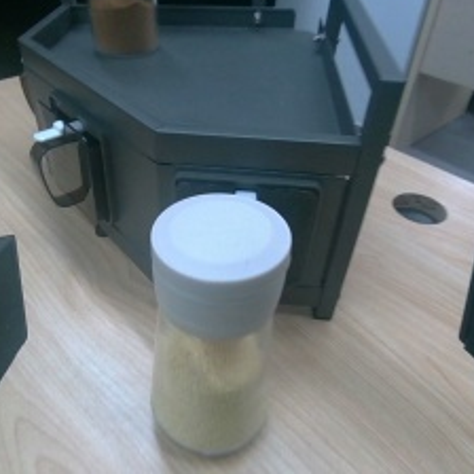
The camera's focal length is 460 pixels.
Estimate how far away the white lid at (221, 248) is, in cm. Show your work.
Real size ≈ 6.5 cm
Edge pixels: (221, 195), (221, 337)
Apparent size = 337 − 195 = 142 px
Depth = focal length × real size / apparent size = 460 × 6.5 / 142 = 21.1 cm
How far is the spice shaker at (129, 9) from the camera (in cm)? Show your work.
Real size ≈ 6.0 cm
Edge pixels: (88, 11), (156, 9)
Apparent size = √((156 − 88)² + (11 − 9)²) = 68 px
Depth = focal length × real size / apparent size = 460 × 6.0 / 68 = 40.6 cm
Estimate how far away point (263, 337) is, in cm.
22.7
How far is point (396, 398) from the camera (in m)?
0.30
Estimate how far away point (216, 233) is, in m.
0.20
